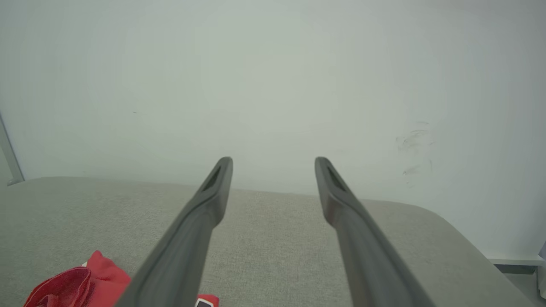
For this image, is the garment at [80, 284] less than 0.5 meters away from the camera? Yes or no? Yes.
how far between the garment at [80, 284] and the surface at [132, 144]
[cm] 57.4 centimeters.
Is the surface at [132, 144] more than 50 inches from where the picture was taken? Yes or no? No.
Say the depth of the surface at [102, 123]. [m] 0.694 meters.
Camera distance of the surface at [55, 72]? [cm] 66.5 centimeters.
